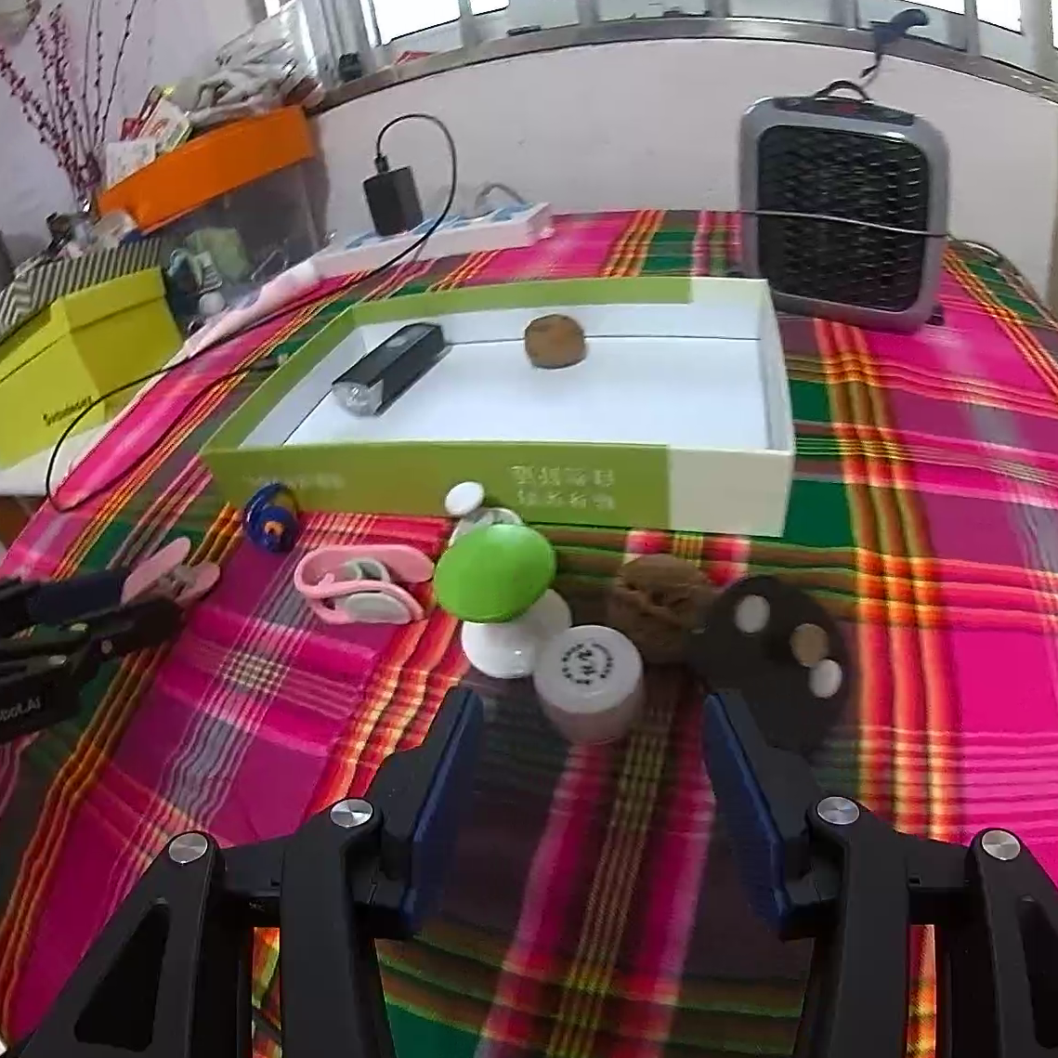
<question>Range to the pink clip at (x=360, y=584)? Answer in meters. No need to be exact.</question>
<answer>0.17 meters</answer>
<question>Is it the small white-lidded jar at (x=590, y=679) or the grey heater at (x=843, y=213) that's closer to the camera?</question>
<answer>the small white-lidded jar</answer>
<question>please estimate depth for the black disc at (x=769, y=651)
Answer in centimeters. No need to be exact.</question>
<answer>13 centimeters</answer>
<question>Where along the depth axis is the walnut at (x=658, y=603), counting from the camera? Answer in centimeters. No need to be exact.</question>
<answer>14 centimeters</answer>
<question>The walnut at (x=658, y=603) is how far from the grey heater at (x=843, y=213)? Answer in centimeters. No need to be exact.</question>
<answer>24 centimeters</answer>
